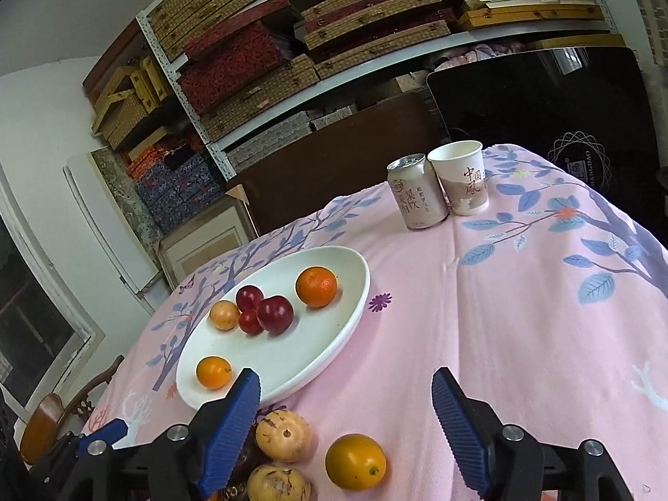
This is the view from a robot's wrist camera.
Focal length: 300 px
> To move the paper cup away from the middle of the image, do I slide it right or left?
Right
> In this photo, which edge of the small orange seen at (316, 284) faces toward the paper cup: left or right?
Right
